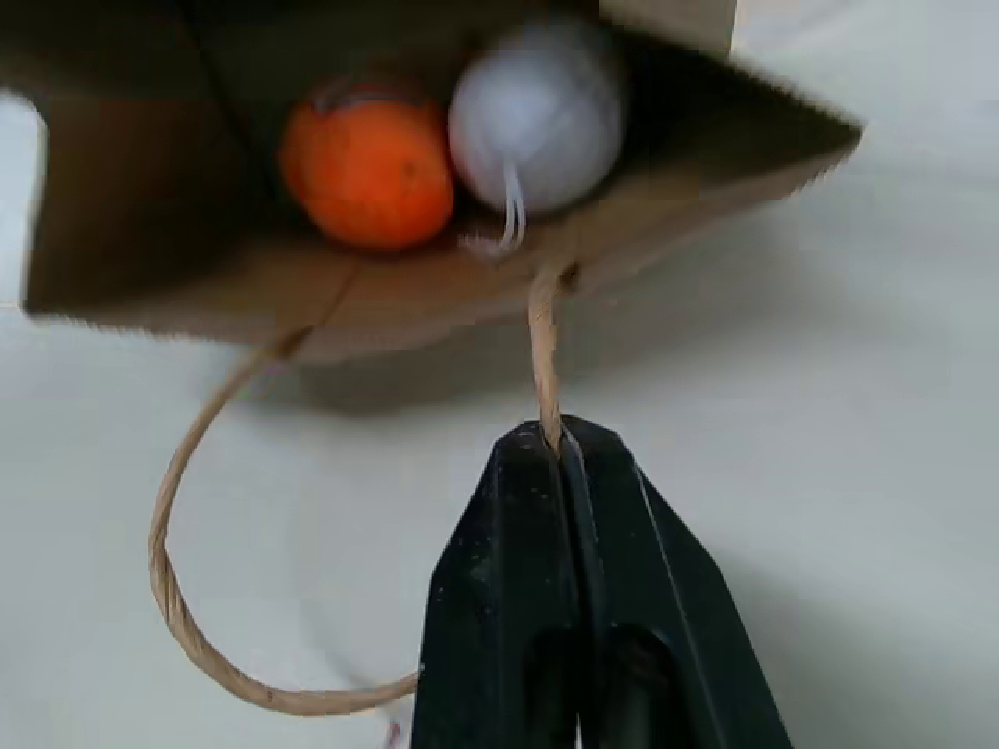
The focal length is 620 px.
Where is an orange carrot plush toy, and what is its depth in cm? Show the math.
Location: (366, 163)
Opposite edges: (280, 166), (448, 166)
Apparent size = 448 - 280 = 168 px
True size ≈ 5.7 cm
Distance from the camera = focal length · true size / apparent size = 620 · 5.7 / 168 = 21.0 cm
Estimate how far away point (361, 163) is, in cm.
19.2
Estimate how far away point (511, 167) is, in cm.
18.2
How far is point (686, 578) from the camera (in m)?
0.063
